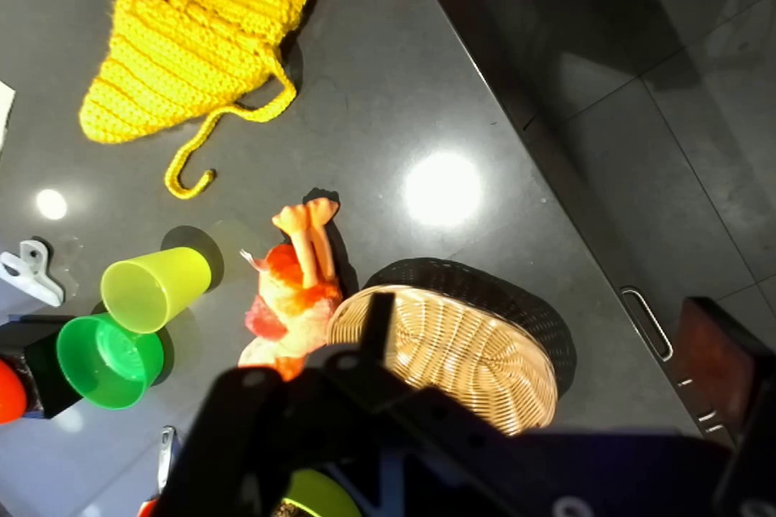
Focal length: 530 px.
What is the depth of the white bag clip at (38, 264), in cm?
65.5
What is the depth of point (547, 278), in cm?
49.7
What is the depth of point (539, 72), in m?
1.35
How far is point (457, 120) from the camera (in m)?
0.47
